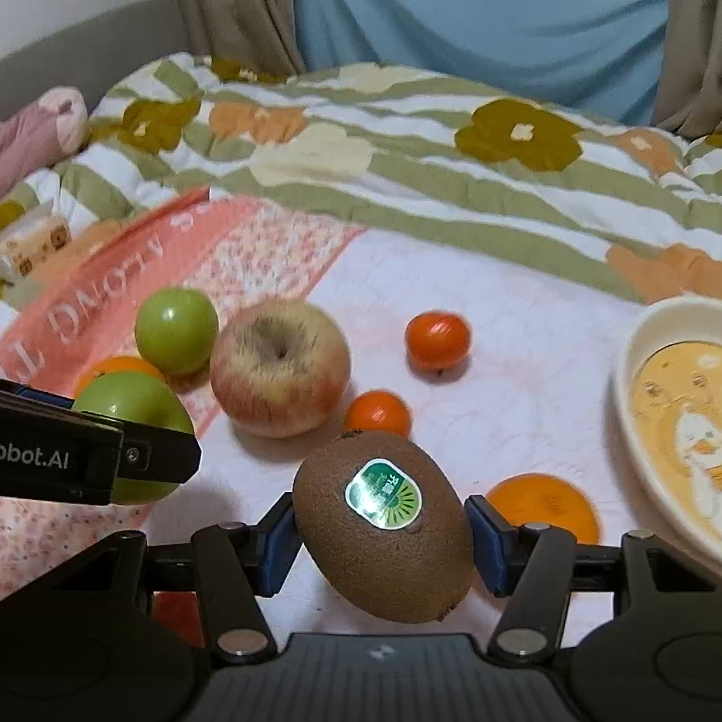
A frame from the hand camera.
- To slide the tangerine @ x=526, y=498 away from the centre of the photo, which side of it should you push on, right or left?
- left
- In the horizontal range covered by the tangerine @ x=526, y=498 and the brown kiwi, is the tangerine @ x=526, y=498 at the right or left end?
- right
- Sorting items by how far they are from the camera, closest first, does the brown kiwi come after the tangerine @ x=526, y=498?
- no
